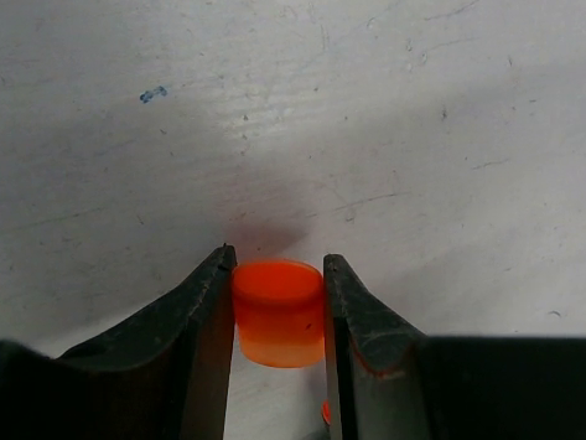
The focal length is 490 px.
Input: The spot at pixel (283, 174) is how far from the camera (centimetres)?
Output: 15.0
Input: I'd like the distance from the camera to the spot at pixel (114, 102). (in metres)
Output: 0.121
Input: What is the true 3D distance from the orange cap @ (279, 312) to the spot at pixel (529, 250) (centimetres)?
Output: 13.8
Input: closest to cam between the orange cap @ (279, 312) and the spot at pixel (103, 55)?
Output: spot at pixel (103, 55)
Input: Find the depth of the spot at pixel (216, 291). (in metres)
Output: 0.120
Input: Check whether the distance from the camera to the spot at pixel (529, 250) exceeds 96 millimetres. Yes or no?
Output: yes
